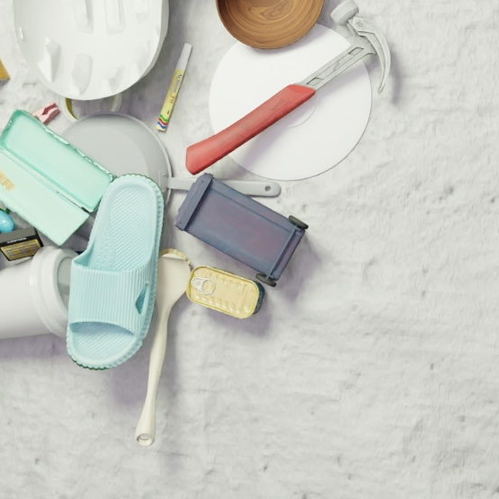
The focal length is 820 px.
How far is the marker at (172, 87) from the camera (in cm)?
120.8
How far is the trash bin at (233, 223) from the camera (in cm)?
110.8
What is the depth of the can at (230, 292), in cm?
113.5
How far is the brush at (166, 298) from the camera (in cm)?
113.1
